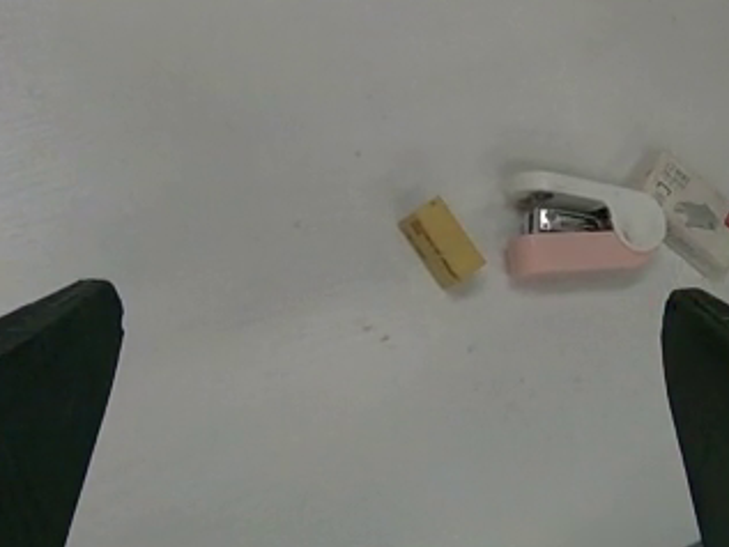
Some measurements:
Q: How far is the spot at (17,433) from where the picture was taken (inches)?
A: roughly 4.6 inches
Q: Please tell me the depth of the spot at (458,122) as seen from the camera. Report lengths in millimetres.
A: roughly 370 millimetres
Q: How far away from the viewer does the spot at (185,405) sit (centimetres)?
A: roughly 31.6 centimetres
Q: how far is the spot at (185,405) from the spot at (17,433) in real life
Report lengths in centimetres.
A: roughly 20.0 centimetres
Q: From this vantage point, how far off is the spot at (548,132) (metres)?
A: roughly 0.383 metres
